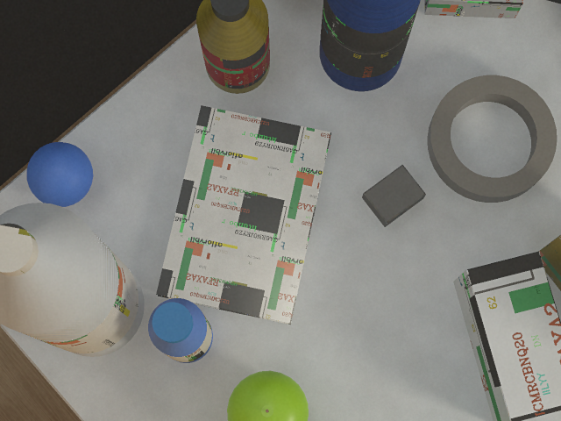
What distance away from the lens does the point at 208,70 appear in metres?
0.996

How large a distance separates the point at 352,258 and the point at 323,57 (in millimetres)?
181

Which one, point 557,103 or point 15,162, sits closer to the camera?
point 557,103

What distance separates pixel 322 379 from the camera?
0.965 meters

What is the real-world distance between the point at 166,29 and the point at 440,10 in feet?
2.927

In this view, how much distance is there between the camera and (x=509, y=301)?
90.4 cm

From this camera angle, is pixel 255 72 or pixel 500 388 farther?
pixel 255 72

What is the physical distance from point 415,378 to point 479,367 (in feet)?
0.179

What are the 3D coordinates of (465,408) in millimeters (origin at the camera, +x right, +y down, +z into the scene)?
(158, 169, 960)

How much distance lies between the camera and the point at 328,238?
99.0cm

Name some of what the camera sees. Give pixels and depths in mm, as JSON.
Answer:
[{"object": "book", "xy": [244, 215], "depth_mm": 981}, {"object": "bottle", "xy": [65, 282], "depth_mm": 720}]

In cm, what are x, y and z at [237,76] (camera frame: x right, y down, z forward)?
(-3.7, -11.5, 96.8)

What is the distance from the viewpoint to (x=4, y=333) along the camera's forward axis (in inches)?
70.73

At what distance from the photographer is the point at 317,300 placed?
38.54 inches

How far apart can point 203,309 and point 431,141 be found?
0.811 ft

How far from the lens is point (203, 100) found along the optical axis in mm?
1015

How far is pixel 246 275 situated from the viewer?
3.185 feet
